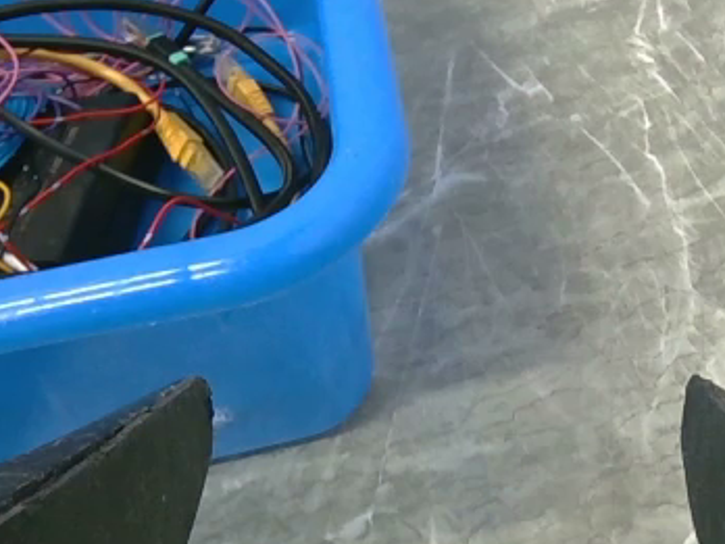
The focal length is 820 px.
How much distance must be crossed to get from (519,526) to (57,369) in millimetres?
145

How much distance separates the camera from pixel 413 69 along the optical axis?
0.419 metres

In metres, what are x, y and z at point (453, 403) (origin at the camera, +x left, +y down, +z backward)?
(-0.033, 0.047, -0.291)

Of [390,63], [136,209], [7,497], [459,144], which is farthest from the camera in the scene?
[459,144]

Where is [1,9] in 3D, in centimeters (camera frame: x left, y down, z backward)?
(15.7, -11.5, -38.5)

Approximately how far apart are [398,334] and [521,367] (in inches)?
1.97

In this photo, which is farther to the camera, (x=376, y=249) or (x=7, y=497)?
(x=376, y=249)

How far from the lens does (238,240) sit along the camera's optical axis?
0.183 meters

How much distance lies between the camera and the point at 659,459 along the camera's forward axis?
260mm

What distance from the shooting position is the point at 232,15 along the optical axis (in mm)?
413

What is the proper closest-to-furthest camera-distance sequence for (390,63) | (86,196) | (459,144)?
(390,63)
(86,196)
(459,144)

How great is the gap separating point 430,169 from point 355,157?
0.588 feet

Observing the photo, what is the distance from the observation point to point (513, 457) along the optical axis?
0.273 metres

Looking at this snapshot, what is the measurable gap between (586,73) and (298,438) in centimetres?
22.5

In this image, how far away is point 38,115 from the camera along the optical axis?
1.196ft

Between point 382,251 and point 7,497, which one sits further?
point 382,251

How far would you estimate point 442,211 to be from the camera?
35.2cm

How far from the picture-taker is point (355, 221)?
187mm

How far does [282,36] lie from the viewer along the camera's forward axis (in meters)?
0.393

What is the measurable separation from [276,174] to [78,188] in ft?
0.265

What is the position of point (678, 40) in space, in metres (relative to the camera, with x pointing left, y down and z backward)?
(-0.156, -0.115, -0.393)

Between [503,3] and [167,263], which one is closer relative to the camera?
[167,263]

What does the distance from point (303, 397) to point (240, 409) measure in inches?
0.77
